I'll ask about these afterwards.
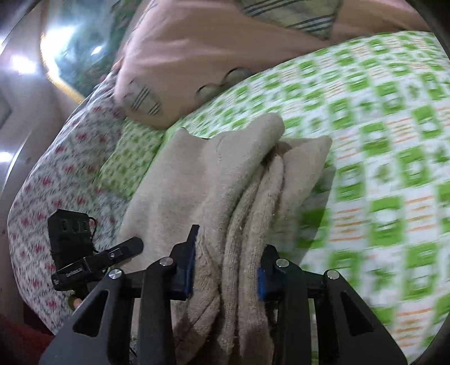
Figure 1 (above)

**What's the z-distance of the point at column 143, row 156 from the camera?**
684 mm

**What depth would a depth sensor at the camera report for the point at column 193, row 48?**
315 mm

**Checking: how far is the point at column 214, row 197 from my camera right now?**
115 mm

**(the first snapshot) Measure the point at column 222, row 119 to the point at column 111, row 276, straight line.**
381 mm

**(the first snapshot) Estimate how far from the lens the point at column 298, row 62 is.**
258 mm

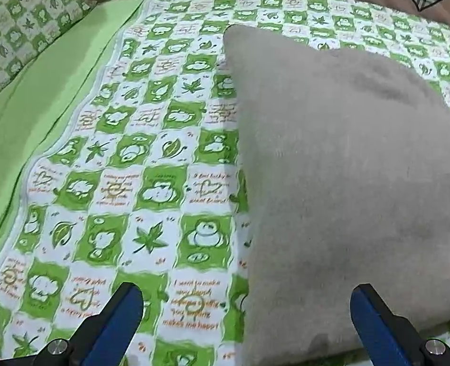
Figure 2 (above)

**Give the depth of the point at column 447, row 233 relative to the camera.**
153 mm

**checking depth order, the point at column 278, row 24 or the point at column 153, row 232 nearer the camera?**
The point at column 153, row 232

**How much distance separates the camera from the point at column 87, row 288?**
186 mm

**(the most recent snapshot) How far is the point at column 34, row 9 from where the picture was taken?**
407 mm

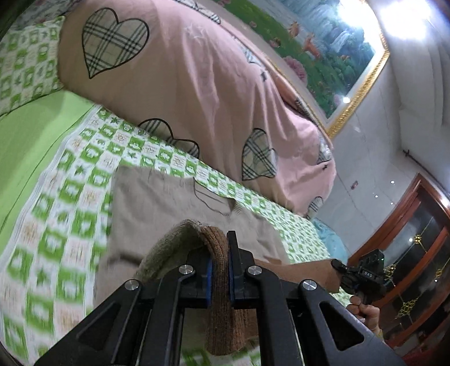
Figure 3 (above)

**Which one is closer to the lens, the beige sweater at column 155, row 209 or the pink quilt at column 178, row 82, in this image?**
The beige sweater

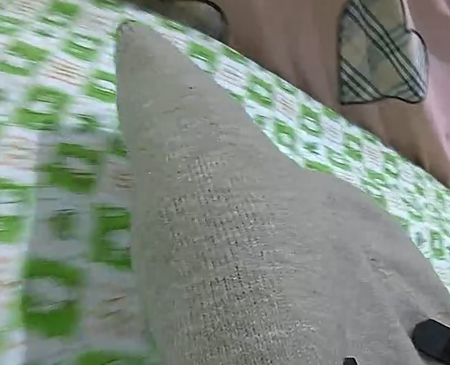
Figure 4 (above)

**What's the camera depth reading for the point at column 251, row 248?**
110 mm

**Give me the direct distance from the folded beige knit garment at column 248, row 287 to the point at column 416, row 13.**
512 mm

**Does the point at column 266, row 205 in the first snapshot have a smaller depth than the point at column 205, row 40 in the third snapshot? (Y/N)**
Y

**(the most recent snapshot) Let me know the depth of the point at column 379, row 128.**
560 mm

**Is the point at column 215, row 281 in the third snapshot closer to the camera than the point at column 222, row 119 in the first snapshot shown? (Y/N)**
Y

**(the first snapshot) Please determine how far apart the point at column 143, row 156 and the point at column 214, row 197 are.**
673 mm

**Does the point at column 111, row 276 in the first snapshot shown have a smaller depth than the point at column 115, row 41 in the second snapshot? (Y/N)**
Y

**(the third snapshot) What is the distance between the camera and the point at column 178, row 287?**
67 mm

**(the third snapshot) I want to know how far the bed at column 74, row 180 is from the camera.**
218 mm

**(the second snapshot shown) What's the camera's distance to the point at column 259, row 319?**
141 mm

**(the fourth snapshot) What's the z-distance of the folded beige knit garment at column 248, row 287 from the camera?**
102 mm

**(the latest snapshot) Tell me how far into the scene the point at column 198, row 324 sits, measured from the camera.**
98 mm

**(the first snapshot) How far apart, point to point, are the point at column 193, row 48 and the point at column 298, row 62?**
242 mm

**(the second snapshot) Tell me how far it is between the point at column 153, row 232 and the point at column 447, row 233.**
211 mm

